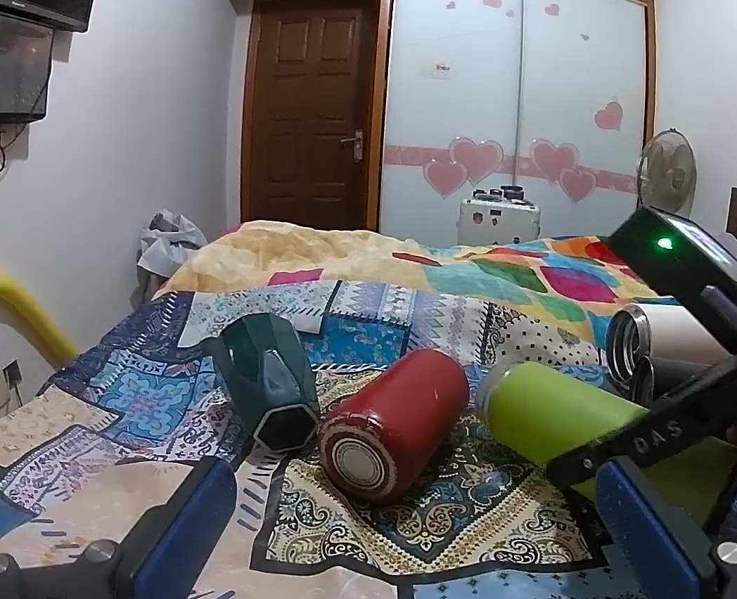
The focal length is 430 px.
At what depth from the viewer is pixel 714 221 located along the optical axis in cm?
148.0

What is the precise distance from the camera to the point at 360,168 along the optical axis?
2.747 meters

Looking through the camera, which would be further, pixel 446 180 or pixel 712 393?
pixel 446 180

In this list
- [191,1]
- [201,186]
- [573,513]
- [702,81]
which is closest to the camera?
[573,513]

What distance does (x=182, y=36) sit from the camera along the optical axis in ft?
5.906

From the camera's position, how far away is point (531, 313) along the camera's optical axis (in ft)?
2.121

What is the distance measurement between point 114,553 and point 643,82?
2.752 metres

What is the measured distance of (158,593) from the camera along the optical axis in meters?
0.062

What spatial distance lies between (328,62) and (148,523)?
297.5 centimetres

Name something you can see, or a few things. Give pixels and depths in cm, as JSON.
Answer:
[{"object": "bed", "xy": [344, 558], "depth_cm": 17.6}]

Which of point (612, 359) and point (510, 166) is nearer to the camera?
point (612, 359)

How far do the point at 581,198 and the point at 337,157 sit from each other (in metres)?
1.543

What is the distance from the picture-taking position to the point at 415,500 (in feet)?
0.739

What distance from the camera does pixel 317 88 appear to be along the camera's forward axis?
2613mm

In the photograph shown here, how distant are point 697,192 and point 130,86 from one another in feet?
8.539

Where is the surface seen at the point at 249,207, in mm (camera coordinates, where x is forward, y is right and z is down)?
(2878, -830, -640)

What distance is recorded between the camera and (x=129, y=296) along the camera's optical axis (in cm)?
163.3

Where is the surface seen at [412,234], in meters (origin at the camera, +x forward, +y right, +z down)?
(2.259, 0.228, -0.345)
